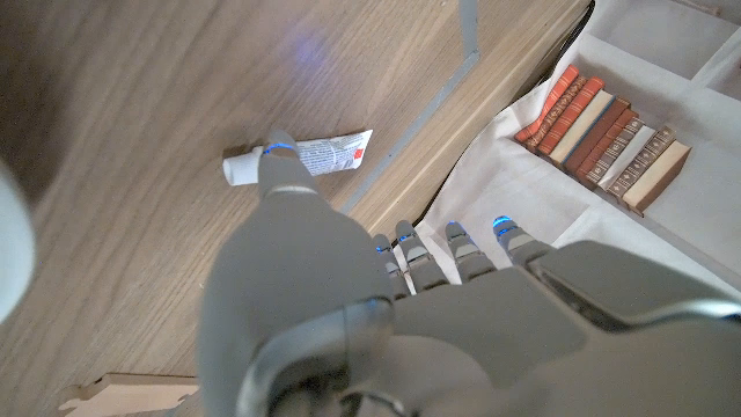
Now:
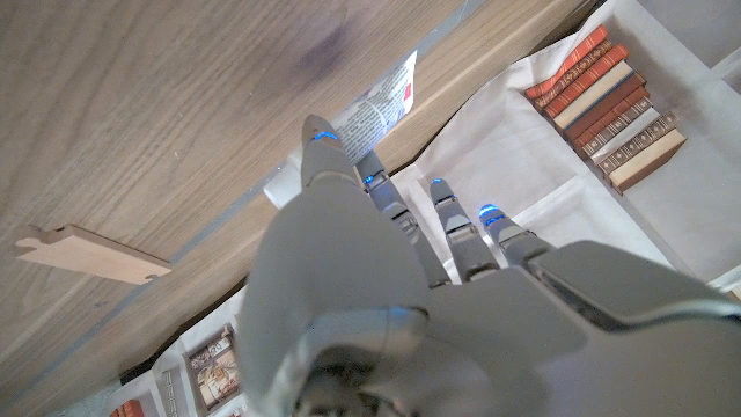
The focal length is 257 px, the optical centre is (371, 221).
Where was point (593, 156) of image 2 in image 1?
[600, 183]
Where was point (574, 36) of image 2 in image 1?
[548, 81]
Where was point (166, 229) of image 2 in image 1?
[195, 349]
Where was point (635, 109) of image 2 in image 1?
[628, 130]
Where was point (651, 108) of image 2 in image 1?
[644, 126]
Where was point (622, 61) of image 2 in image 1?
[601, 91]
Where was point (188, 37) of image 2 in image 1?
[206, 195]
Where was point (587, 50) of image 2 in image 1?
[564, 88]
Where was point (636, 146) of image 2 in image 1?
[641, 164]
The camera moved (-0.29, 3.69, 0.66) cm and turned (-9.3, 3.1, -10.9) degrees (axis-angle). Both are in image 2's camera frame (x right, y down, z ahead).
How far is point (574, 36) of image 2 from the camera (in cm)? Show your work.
In image 1: (548, 81)
Lens distortion: small, but non-square pixels can throw off triangulation
Depth by eye ≈ 36.0 cm
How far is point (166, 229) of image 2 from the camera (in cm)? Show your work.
In image 1: (195, 349)
Lens distortion: small, but non-square pixels can throw off triangulation
Depth by eye ≈ 29.3 cm
